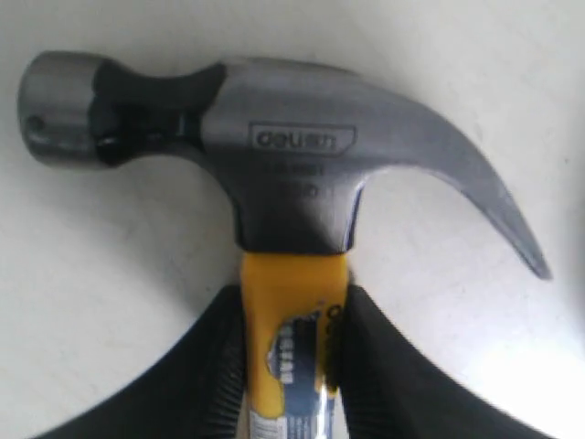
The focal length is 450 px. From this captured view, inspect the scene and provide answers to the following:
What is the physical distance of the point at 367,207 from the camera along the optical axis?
112 millimetres

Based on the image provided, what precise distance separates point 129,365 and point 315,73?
9.7cm

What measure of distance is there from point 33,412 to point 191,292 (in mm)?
64

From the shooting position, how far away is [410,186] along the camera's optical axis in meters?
0.11

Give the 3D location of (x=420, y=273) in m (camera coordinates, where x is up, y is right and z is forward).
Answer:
(-0.020, 0.034, 0.119)

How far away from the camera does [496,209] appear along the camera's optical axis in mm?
105

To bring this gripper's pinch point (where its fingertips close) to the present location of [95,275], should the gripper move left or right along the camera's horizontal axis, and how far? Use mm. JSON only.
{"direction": "left", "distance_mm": 52}

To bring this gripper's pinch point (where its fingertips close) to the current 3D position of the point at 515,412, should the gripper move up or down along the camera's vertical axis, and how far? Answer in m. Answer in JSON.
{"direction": "down", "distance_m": 0.032}

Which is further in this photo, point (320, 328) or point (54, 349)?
point (54, 349)

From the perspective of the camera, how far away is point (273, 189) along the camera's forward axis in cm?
8.2

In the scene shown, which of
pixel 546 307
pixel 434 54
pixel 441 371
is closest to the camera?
pixel 441 371

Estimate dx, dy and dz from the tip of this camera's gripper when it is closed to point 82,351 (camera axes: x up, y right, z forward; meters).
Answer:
(-0.010, -0.059, 0.007)

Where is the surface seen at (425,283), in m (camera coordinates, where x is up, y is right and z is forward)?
(-0.022, 0.036, 0.120)

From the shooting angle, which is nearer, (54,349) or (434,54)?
(434,54)

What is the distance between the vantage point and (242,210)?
0.280ft

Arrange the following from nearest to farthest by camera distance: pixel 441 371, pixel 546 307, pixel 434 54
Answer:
1. pixel 441 371
2. pixel 434 54
3. pixel 546 307

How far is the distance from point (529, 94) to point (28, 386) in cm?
15.3

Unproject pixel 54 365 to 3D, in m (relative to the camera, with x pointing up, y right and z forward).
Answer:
(-0.047, -0.066, 0.128)

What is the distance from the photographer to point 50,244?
0.374 ft

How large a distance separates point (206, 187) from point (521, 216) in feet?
0.25

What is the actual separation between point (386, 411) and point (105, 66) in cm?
7.5

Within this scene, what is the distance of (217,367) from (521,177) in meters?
0.08

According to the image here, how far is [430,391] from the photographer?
71 millimetres

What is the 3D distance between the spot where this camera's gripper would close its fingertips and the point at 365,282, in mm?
21

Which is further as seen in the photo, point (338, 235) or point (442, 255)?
point (442, 255)

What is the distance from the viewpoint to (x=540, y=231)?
0.379 feet

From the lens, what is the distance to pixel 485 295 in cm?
12.2
